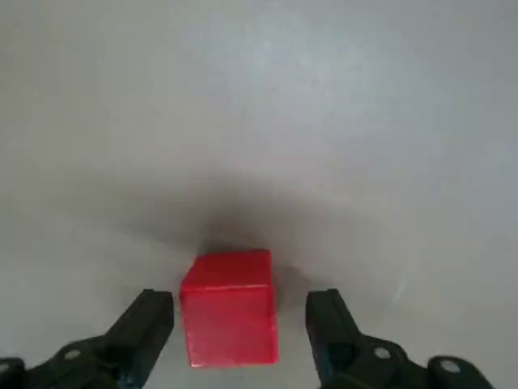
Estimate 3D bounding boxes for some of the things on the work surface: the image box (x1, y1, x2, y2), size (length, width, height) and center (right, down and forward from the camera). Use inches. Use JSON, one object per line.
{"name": "red cube", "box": [180, 250, 278, 367], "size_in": [1.8, 1.8, 2.1], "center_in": [-0.6, 2.4, 7.2]}

